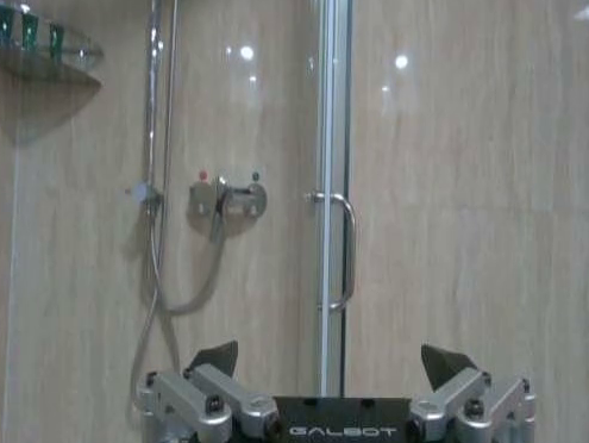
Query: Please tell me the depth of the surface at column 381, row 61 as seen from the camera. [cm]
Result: That's 109 cm.
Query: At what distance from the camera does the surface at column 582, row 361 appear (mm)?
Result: It's about 1059 mm away.
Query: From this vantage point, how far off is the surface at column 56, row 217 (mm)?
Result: The depth is 1028 mm.
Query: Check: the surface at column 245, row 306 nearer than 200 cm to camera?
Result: yes
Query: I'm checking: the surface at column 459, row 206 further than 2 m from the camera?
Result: no
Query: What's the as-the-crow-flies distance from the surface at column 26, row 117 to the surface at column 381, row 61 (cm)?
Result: Somewhere around 95 cm.
